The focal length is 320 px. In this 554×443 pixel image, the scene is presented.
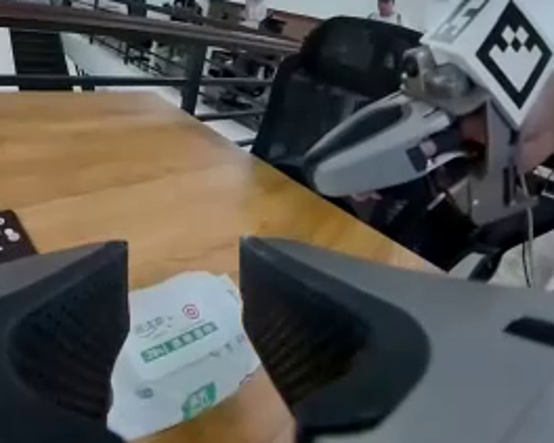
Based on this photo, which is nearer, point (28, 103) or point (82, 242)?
point (82, 242)

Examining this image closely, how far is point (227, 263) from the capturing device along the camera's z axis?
0.457 metres

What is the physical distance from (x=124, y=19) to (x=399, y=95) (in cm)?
92.8

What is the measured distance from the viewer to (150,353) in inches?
10.88

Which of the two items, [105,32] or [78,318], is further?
[105,32]

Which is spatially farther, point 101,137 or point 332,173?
point 101,137

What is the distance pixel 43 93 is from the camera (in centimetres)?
62.1

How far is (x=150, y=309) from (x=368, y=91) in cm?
64.8

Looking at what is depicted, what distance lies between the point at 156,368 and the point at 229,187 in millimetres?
397

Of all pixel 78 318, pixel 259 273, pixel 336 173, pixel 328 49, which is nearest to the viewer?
pixel 78 318

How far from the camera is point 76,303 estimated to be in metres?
0.074

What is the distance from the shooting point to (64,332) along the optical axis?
6.9cm

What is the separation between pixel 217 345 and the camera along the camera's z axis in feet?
1.025

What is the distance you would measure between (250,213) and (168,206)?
146 mm

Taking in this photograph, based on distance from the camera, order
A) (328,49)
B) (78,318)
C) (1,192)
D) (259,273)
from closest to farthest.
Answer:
(78,318) → (259,273) → (1,192) → (328,49)

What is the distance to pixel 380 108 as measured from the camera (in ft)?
0.865

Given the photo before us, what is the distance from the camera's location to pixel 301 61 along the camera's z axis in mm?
773

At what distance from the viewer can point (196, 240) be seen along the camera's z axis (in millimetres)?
467

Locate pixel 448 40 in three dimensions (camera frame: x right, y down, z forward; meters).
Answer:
(0.135, -0.119, 0.207)

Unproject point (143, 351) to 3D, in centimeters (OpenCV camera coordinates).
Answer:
(-10.8, 12.1, 27.5)

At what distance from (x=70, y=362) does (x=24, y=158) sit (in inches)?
20.65

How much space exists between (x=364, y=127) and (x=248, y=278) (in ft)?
0.664

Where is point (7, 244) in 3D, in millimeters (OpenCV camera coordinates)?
(-302, 53, 300)
